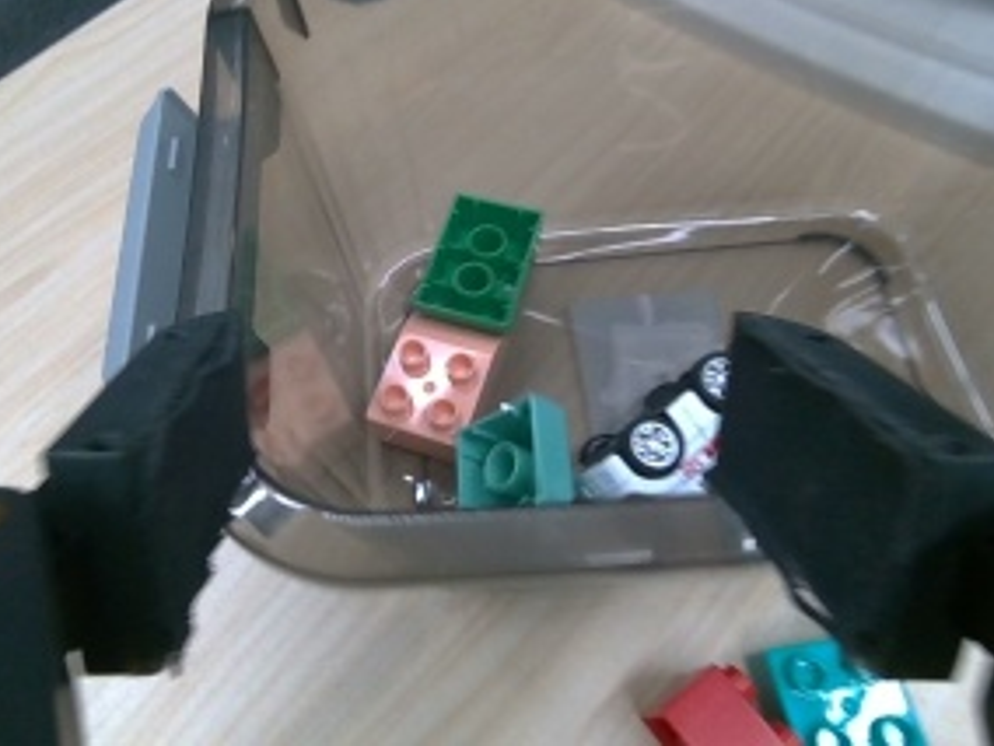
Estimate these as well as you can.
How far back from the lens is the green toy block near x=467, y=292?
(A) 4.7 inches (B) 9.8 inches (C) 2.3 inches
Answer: B
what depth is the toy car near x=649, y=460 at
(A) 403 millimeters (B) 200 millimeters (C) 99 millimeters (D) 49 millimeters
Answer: B
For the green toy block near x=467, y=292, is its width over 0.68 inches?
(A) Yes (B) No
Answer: A
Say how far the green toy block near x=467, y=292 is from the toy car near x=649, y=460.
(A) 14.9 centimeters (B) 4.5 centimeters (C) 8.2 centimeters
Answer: C
